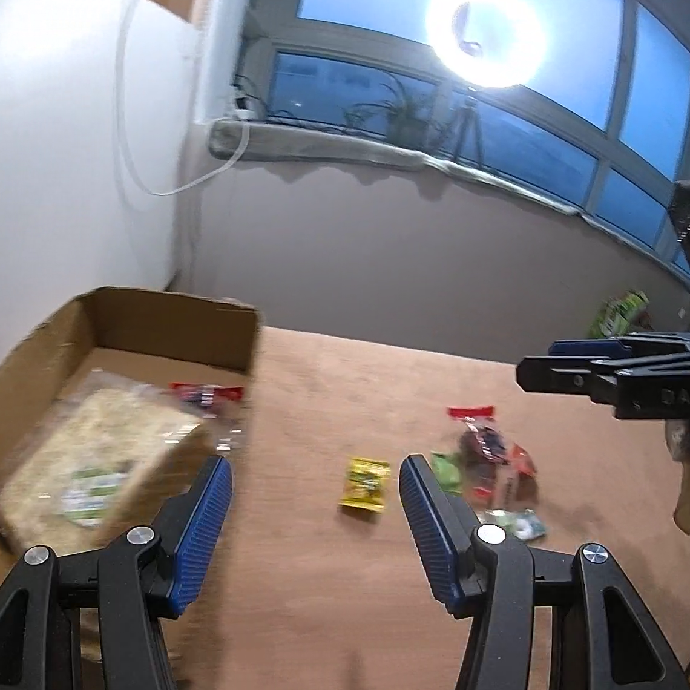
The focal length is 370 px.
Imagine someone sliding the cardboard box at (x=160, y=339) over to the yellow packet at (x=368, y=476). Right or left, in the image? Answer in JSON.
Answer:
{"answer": "right"}
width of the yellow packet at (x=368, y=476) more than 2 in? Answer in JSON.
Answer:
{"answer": false}
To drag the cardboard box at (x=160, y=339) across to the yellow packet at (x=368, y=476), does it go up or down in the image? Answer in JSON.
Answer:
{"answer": "down"}
